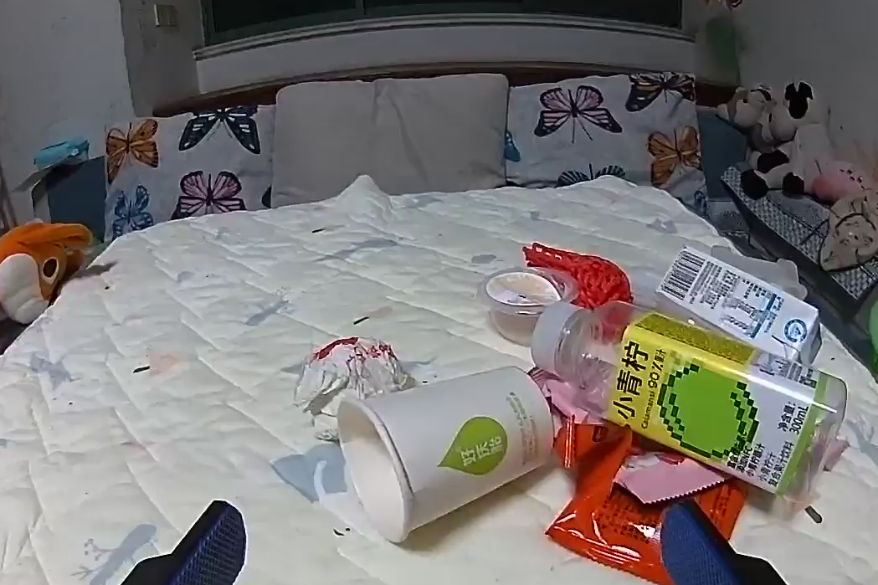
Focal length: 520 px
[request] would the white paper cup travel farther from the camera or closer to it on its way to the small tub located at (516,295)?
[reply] farther
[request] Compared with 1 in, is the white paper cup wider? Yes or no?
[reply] yes
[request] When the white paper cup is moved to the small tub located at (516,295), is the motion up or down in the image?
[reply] up
